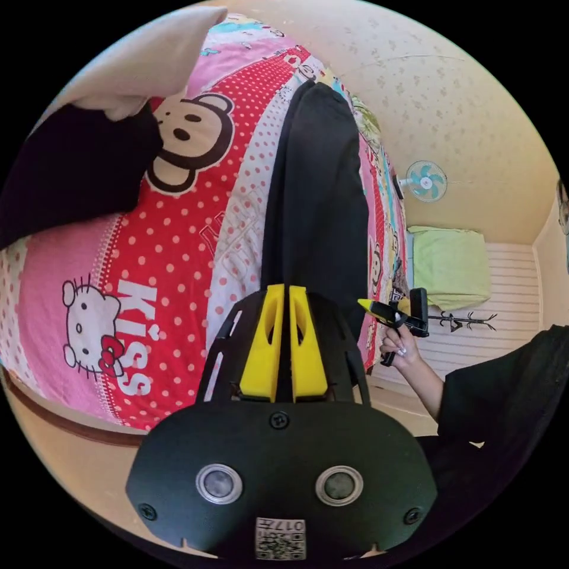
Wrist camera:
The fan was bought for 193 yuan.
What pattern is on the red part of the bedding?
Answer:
It has light polka dots, along with cartoon characters and lettering.
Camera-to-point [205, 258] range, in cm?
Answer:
16.5 centimeters or so.
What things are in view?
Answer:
A bed with cartoon bedding, folded dark and pale cloth, a black fabric item, a fan, a light green cloth, a black rack with hooks, a person's arm and hand, and black and yellow grippers.
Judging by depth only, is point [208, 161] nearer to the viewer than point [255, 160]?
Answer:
Yes.
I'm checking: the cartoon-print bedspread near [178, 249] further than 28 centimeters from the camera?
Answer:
No.
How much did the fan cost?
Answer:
193 yuan
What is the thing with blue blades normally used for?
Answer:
It is a fan, used to move air and cool a room.
